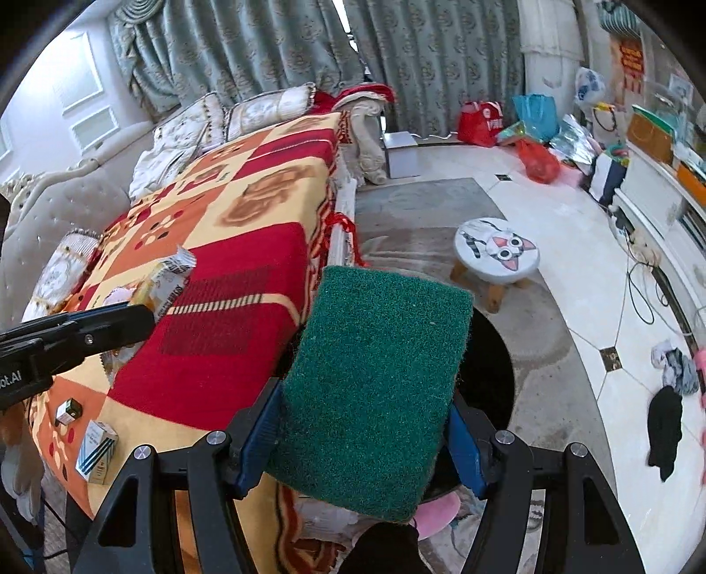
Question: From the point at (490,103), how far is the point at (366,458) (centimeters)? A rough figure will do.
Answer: 219 centimeters

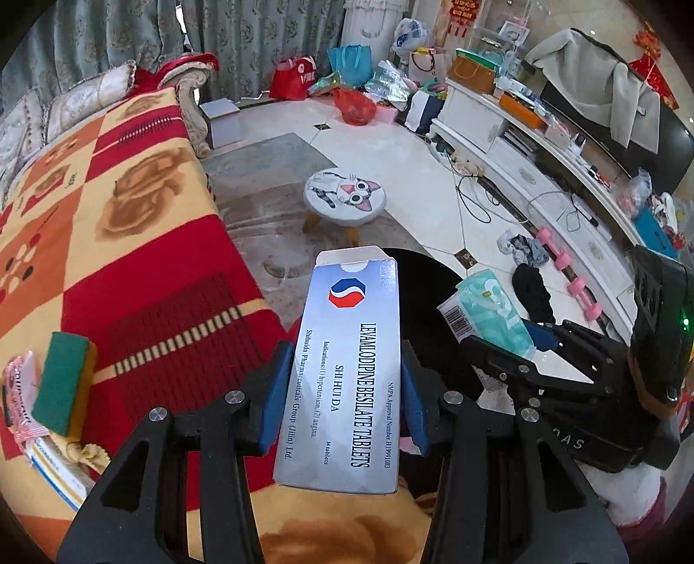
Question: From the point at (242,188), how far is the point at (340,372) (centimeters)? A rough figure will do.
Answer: 110 centimeters

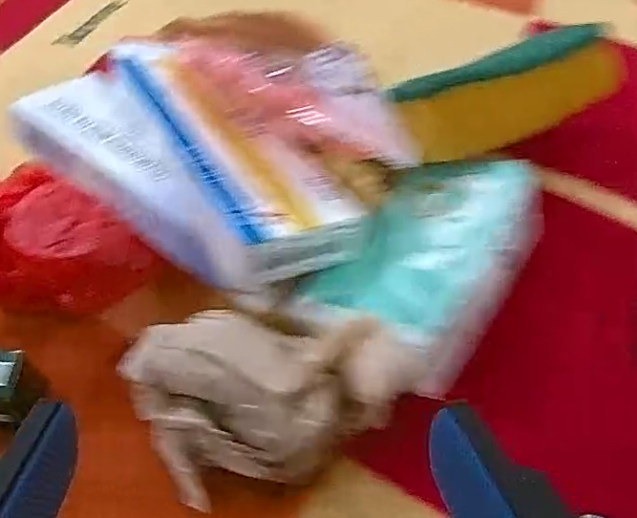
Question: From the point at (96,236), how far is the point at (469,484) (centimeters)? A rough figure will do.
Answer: 14 centimeters

